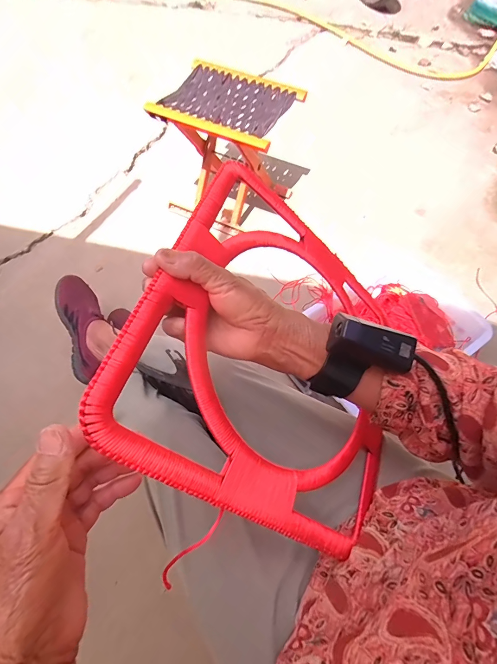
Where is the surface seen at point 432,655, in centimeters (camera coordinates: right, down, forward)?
(11.0, 19.3, 20.7)

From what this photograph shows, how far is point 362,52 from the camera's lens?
1760 mm

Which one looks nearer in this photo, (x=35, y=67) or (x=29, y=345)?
(x=29, y=345)

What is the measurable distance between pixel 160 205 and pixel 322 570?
1089 mm

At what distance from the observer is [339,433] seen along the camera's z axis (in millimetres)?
430

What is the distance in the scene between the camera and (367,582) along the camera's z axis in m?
0.30

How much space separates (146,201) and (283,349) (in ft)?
3.37

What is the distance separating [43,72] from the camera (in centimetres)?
142.0

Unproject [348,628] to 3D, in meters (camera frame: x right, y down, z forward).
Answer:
(0.084, 0.249, 0.292)

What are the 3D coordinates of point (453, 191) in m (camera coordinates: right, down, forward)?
(0.720, -0.493, 1.219)

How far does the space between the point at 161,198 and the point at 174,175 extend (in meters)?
0.13

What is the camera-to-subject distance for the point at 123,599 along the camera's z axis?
0.66m

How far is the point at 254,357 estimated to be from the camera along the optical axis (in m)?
0.32

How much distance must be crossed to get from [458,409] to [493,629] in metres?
0.15

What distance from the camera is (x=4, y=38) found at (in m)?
1.46

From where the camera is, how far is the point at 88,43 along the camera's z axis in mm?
1508

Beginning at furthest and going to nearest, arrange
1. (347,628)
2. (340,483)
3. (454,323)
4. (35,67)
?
(35,67) → (454,323) → (340,483) → (347,628)

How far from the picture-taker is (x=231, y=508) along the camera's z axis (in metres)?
0.28

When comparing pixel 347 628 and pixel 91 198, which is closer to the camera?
pixel 347 628

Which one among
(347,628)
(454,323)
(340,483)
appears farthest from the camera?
(454,323)

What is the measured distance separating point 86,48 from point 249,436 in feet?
6.13

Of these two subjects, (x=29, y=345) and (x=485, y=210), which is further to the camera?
(x=485, y=210)

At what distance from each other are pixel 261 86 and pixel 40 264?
2.614ft
